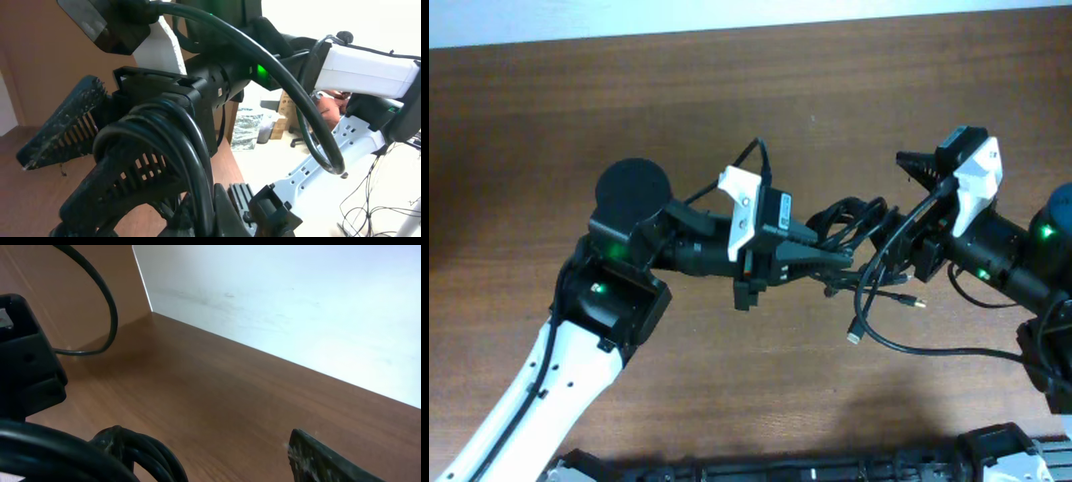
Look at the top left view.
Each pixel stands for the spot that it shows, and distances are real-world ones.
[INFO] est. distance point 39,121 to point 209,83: 91.4 centimetres
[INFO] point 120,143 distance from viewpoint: 10.9 centimetres
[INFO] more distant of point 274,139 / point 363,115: Point 274,139
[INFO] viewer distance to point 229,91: 20.8 centimetres
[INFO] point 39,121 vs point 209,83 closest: Point 209,83
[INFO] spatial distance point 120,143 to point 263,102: 254.3 centimetres
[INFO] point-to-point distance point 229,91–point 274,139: 247.2 centimetres
